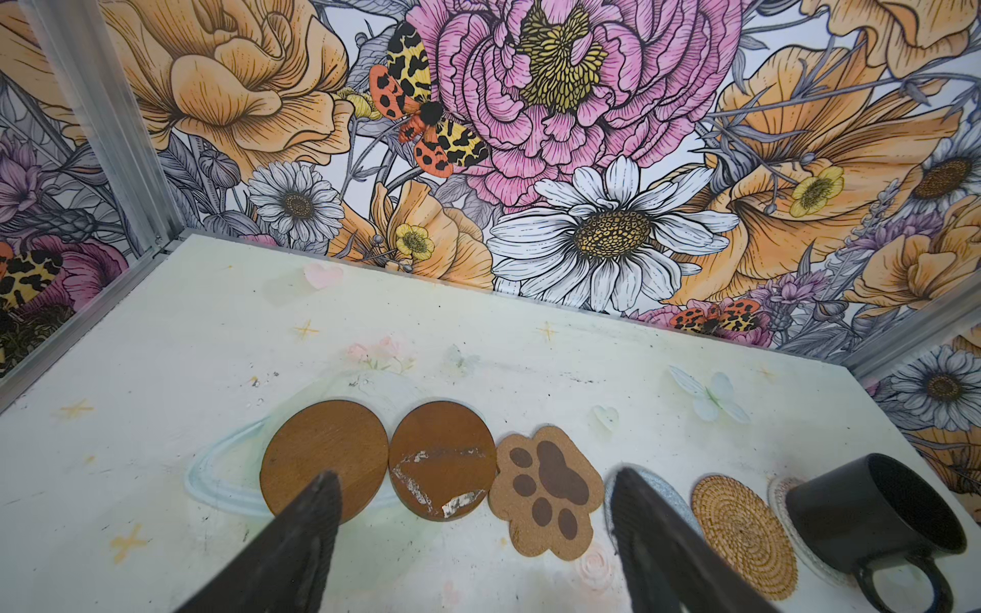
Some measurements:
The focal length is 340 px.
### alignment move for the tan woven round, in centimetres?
right: 28.6 centimetres / down: 29.2 centimetres

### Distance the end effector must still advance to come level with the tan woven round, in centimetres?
15.6 centimetres

